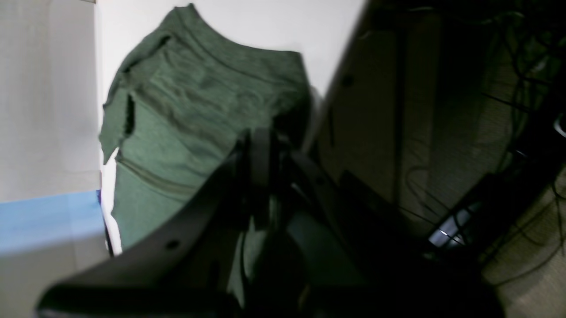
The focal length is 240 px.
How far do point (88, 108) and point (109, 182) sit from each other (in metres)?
0.24

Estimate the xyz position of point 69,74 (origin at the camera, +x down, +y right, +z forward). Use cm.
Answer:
(-23.2, -57.7, 65.4)

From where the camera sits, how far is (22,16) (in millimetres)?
539

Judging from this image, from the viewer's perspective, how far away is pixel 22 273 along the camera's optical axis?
0.76m

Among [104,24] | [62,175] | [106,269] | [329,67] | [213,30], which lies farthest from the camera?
[62,175]

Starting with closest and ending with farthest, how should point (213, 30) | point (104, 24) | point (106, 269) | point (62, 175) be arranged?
1. point (106, 269)
2. point (213, 30)
3. point (104, 24)
4. point (62, 175)

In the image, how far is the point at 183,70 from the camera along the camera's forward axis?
227mm

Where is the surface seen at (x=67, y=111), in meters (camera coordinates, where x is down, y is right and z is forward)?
(-0.140, -0.622, 0.700)

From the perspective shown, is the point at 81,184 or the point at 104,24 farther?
the point at 81,184

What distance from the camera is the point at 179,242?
0.06 m

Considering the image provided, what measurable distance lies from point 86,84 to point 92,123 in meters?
0.13

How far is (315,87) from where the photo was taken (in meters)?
0.13

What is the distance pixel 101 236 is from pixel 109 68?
2.294 feet

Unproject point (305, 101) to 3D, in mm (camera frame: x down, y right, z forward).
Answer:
(-31, 13, 130)

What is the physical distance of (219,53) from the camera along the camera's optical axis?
0.18m

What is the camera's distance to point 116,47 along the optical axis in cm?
47.0

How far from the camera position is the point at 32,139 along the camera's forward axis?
2.240ft

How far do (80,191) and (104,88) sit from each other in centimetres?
45.9

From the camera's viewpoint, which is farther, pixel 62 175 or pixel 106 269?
pixel 62 175

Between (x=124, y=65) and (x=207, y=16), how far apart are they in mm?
265

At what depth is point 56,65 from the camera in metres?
0.63

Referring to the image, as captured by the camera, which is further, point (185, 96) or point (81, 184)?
point (81, 184)

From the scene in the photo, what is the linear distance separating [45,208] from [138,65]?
0.99 m
